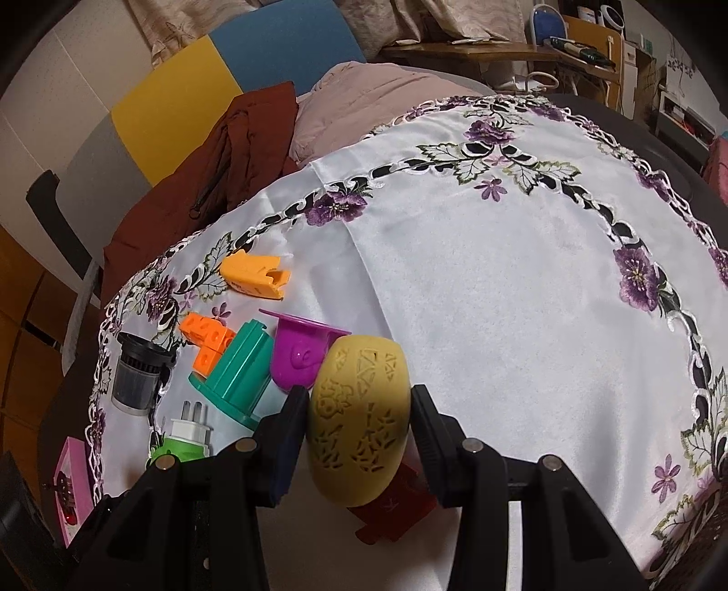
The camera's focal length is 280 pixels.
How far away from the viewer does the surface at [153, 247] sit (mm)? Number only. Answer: 463
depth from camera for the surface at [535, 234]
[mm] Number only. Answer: 177
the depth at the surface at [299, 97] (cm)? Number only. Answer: 58.1
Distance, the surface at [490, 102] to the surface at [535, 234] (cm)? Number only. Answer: 30.9
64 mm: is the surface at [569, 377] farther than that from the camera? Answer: yes
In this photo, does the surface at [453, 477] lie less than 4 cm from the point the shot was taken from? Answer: no
